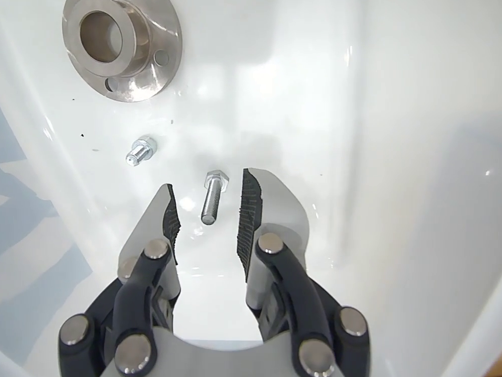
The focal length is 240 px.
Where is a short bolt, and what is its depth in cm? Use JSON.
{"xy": [140, 150], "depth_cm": 14.1}
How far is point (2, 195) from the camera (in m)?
0.151
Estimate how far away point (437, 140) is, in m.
0.127
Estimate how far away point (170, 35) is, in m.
0.110
